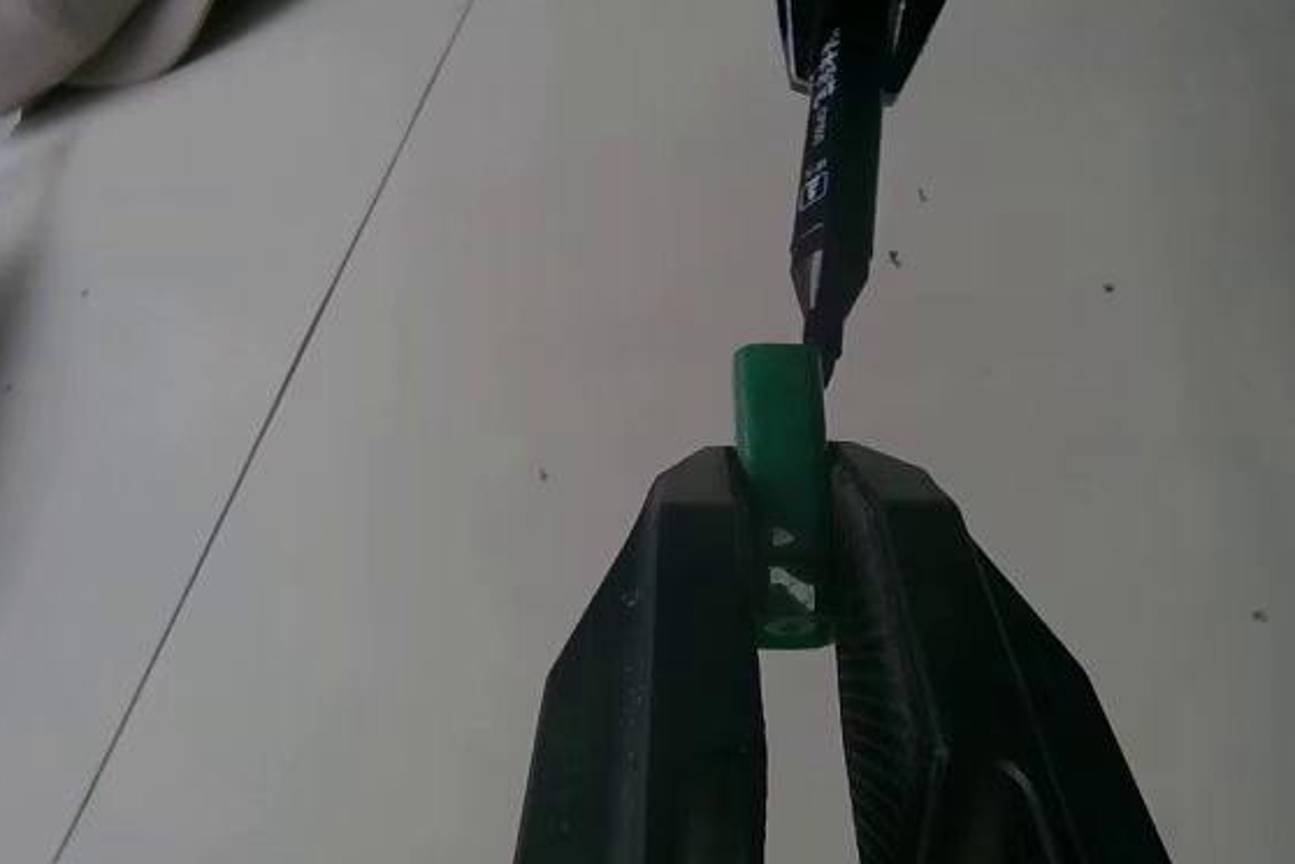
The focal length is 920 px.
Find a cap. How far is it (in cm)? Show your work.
Location: (778, 451)
Edges: (775, 345), (790, 649)
Span in pixels = √((790 - 775)² + (649 - 345)²) = 304 px
True span ≈ 3.2 cm
Depth = focal length · true span / span in pixels = 920 · 3.2 / 304 = 9.7 cm
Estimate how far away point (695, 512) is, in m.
0.077
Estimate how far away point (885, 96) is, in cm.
13.1
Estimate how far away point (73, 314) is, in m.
0.306
